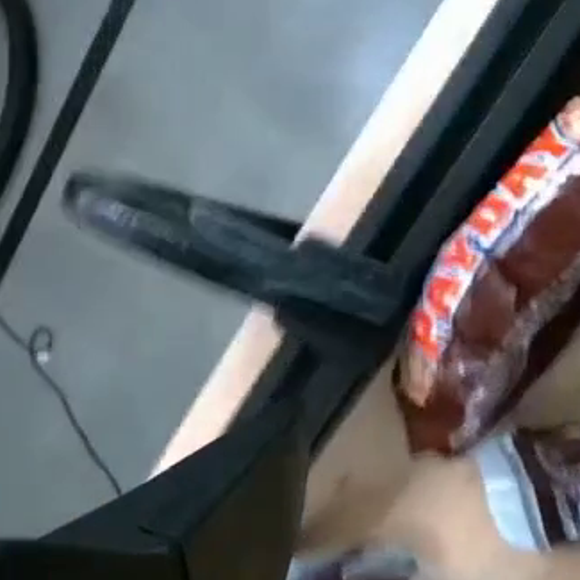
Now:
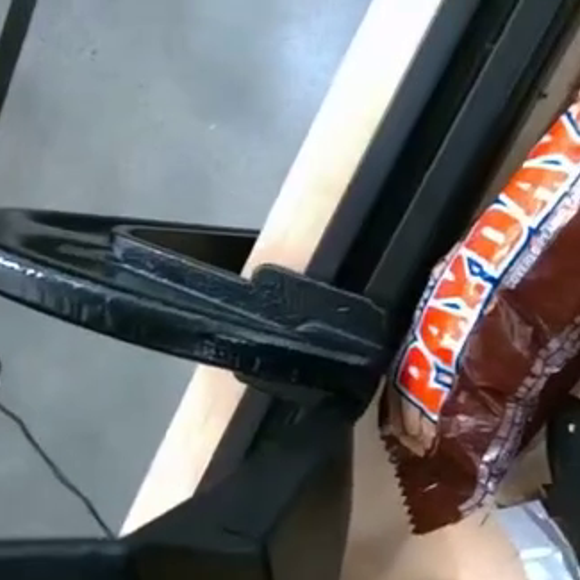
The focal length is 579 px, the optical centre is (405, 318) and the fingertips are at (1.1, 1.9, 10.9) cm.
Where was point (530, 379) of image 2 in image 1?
[514, 332]
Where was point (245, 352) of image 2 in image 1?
[290, 296]
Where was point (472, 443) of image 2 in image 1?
[461, 387]
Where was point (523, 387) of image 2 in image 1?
[507, 339]
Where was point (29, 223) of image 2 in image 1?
[123, 187]
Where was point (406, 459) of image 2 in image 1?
[411, 409]
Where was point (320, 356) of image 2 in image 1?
[347, 313]
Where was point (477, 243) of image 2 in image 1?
[477, 222]
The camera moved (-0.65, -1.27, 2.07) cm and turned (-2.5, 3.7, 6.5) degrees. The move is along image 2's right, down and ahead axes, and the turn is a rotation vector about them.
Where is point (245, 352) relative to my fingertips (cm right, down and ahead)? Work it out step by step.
Match in image 1: (290, 296)
Lens distortion: small
Without the rotation = (290, 296) rotated by (2.5, -3.7, -6.5) degrees = (247, 286)
Parallax in y = 286 - 352 = -66 px
Pixels from centre = 286 - 318 = -32 px
Depth = (focal length × move down - pixels from centre × move ahead) / parallax = (579 × (-1.27) - (-32) × 2.07) / (-66) = (-735.33 - (-66.24)) / (-66) = -669.09 / (-66) = 10.1 cm
Right of the camera = (x - centre x) × depth / focal length = (245 - 405) × 10.1 / 579 = -2.8 cm
Down from the camera = (y - centre y) × depth / focal length = (352 - 318) × 10.1 / 579 = 0.6 cm
Offset = (right, down, depth) - fingertips = (-2.8, 0.6, 10.1) - (1.1, 1.9, 10.9) = (-3.9, -1.3, -0.8) cm
Between the fingers? maybe
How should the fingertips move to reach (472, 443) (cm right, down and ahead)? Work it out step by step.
Match in image 1: (461, 387)
Lens distortion: small
Without the rotation = (461, 387) rotated by (2.5, -3.7, -6.5) degrees = (429, 357)
Parallax in y = 357 - 443 = -86 px
Pixels from centre = 357 - 318 = 39 px
Depth = (focal length × move down - pixels from centre × move ahead) / parallax = (579 × (-1.27) - 39 × 2.07) / (-86) = (-735.33 - 80.73) / (-86) = -816.06 / (-86) = 9.5 cm
Right of the camera = (x - centre x) × depth / focal length = (472 - 405) × 9.5 / 579 = 1.1 cm
Down from the camera = (y - centre y) × depth / focal length = (443 - 318) × 9.5 / 579 = 2.1 cm
Offset = (right, down, depth) - fingertips = (1.1, 2.1, 9.5) - (1.1, 1.9, 10.9) = (0.0, 0.2, -1.4) cm
Between the fingers? yes
